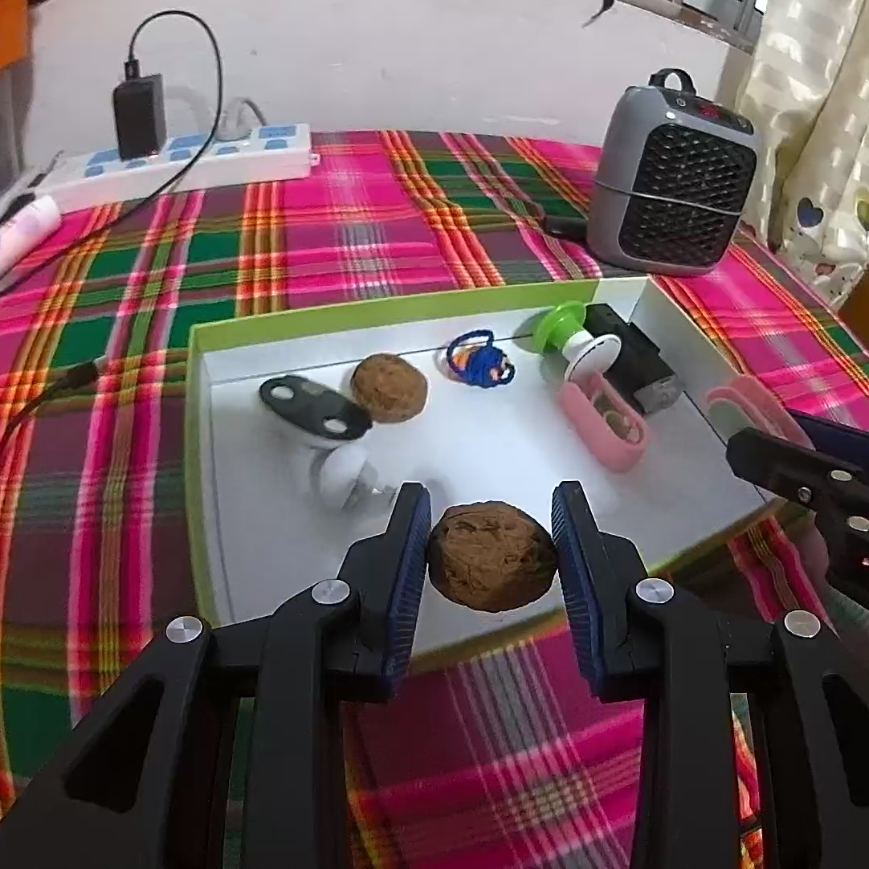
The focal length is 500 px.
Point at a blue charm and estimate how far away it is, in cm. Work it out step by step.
Location: (479, 361)
Opposite edges: (452, 378), (501, 349)
Size in the image = √((501 - 452)² + (378 - 349)²) = 57 px
True size ≈ 2.6 cm
Depth = focal length × true size / size in the image = 500 × 2.6 / 57 = 22.8 cm
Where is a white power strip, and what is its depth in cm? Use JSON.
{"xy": [260, 162], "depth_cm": 33.7}
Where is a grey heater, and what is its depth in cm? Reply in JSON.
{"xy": [670, 182], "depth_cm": 29.0}
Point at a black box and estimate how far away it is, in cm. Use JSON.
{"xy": [630, 354], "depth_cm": 24.0}
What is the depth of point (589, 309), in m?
0.261
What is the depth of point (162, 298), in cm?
23.5
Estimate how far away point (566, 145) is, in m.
0.541
